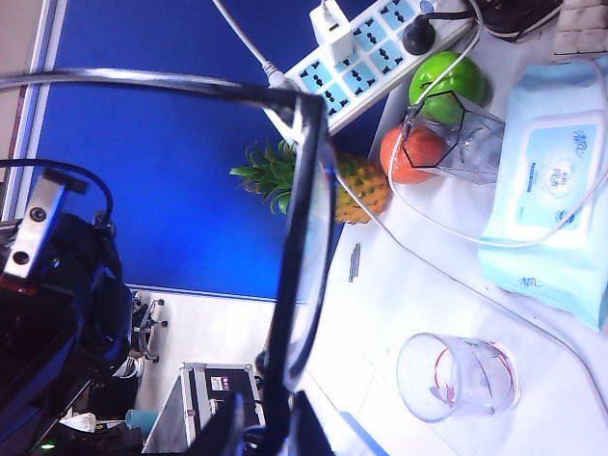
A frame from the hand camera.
What is the depth value of the spot at (582,200)?
Options: 9.5 in | 30.3 in | 14.0 in | 20.6 in
14.0 in
Which is closest to the camera between the spot at (24,365) and the spot at (137,210)?
Options: the spot at (24,365) | the spot at (137,210)
the spot at (24,365)
does the camera sit more than 30 in from the spot at (495,329)
Options: No | Yes
No
Please report the distance between the lens and the spot at (398,63).
Options: 21.8 in | 41.0 in
21.8 in
